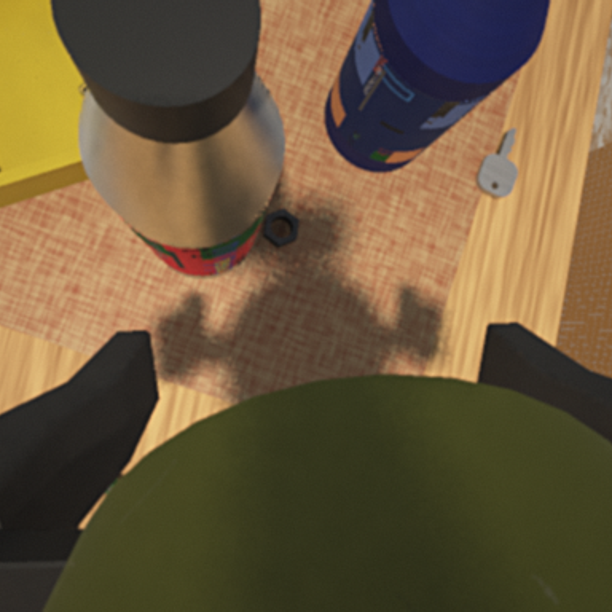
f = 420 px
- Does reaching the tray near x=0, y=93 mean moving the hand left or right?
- Left for the tray near x=0, y=93.
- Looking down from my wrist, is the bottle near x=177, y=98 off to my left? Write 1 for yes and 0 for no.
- 1
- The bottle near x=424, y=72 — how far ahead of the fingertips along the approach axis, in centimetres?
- 5.2 centimetres ahead.
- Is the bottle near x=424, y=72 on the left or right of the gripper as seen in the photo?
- Easy: right.
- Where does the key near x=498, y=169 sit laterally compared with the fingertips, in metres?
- My estimate is 0.108 metres right.
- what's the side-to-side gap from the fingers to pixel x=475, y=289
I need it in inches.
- 3.8 inches right to line up with pixel x=475, y=289.
